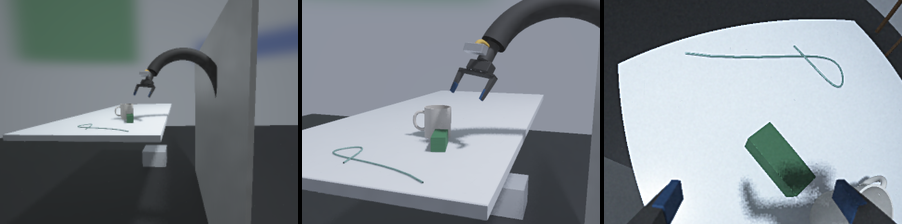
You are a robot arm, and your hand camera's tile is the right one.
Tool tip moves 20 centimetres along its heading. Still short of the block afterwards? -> nope
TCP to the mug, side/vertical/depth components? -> 9.6 centimetres to the right, 8.1 centimetres down, 5.0 centimetres forward
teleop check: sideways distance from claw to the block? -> 3.3 centimetres to the right
